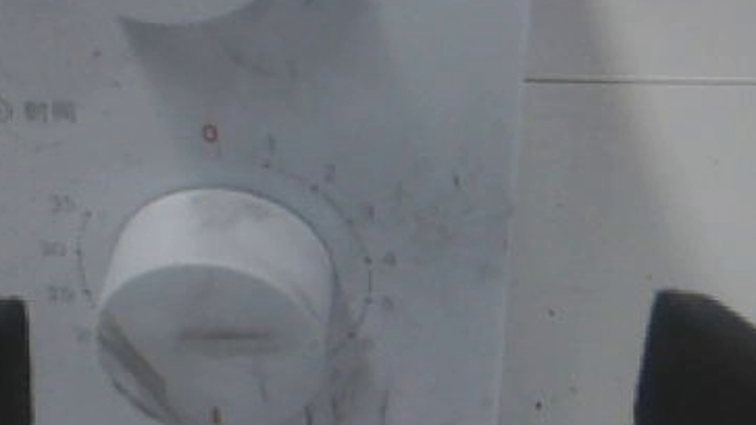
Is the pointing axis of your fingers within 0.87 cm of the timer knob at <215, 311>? no
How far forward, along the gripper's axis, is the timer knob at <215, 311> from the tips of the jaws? 3.2 cm
